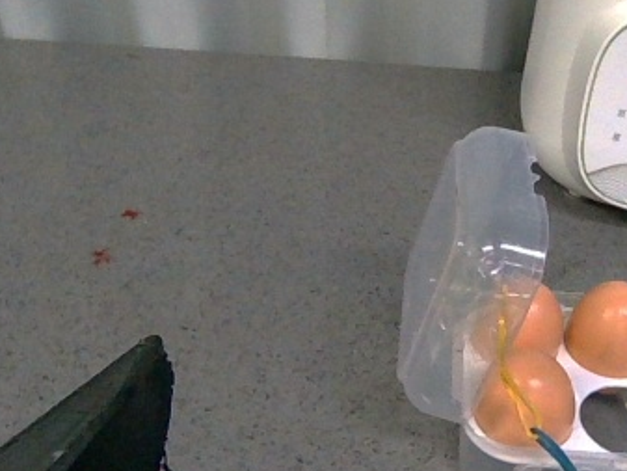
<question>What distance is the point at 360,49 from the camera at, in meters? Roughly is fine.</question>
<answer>Approximately 0.71 m.</answer>
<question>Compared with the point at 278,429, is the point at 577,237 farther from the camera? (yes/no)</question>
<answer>Yes.</answer>
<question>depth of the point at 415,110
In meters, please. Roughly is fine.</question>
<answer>Roughly 0.66 m from the viewpoint.</answer>
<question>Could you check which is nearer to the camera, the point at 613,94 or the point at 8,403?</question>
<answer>The point at 8,403 is in front.</answer>
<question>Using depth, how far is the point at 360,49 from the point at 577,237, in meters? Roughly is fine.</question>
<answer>Somewhere around 0.32 m.</answer>
